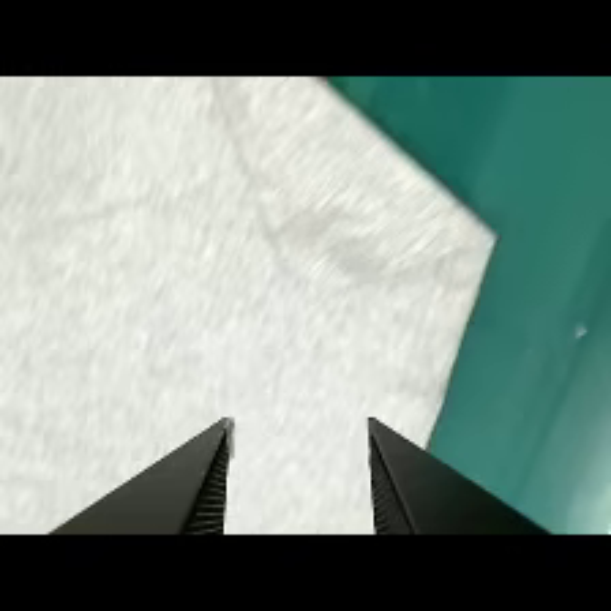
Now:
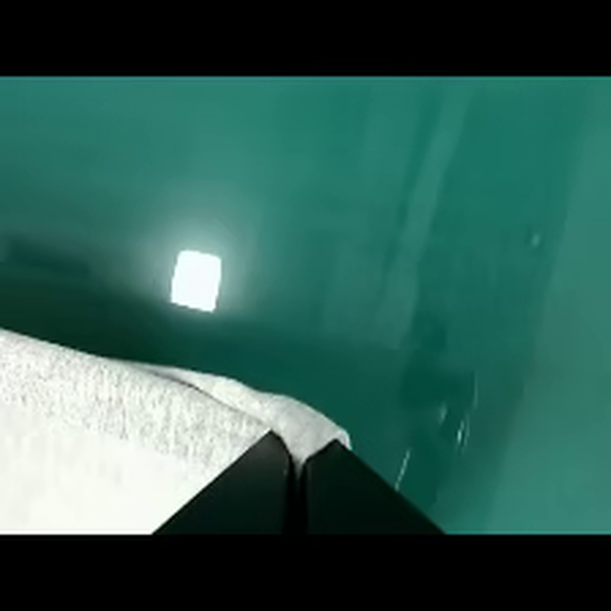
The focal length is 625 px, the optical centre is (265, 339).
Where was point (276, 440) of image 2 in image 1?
on the gripper
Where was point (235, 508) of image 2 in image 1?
on the gripper
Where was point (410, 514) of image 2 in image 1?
on the gripper
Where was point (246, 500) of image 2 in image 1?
on the gripper
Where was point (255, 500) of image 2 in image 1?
on the gripper
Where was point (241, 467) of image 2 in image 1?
on the gripper
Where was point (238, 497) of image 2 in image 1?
on the gripper
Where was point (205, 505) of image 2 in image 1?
on the gripper
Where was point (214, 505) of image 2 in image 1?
on the gripper
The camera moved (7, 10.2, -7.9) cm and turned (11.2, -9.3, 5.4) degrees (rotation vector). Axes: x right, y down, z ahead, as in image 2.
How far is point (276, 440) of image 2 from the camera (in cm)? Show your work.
In image 1: it moves with the camera, so can't triangulate
Estimated depth ~ 14.9 cm
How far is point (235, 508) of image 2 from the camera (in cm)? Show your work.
In image 1: it moves with the camera, so can't triangulate
Estimated depth ~ 11.3 cm
